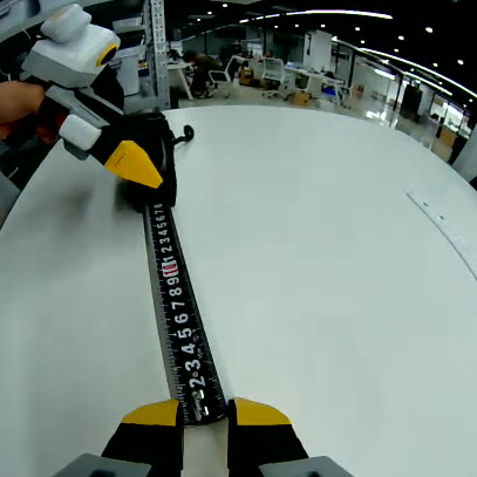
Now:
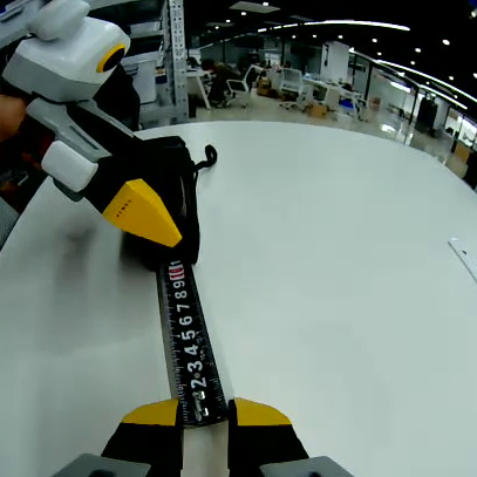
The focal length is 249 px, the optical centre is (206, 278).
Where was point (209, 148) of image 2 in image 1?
[187, 127]
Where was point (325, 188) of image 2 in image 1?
[288, 153]
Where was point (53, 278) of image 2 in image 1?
[57, 227]
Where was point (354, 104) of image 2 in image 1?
[337, 92]
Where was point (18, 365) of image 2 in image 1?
[25, 293]
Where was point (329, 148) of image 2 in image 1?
[298, 124]
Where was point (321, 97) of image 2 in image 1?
[303, 86]
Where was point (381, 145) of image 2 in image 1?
[352, 123]
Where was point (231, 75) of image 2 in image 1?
[213, 66]
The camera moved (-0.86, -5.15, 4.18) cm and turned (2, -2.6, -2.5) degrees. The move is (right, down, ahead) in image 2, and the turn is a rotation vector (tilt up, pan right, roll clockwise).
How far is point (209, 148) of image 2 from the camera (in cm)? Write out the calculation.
Match in image 1: (187, 127)
Lens distortion: too large to triangulate
Estimated depth ≈ 33.3 cm
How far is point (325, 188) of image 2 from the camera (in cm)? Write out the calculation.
Match in image 1: (288, 153)
Lens distortion: too large to triangulate
Estimated depth ≈ 27.4 cm
